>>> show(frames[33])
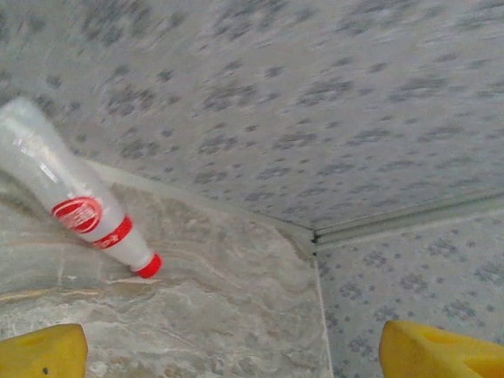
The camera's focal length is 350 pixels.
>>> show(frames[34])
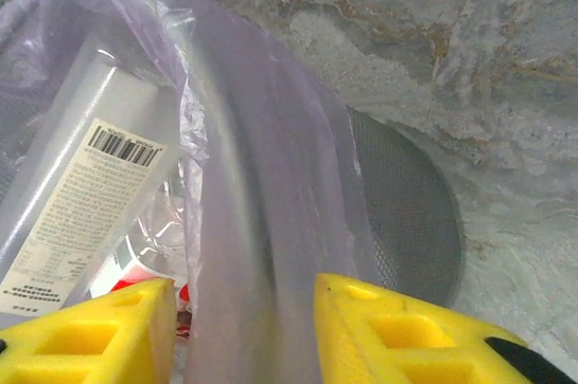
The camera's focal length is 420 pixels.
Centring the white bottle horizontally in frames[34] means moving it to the right.
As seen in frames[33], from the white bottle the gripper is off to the right.
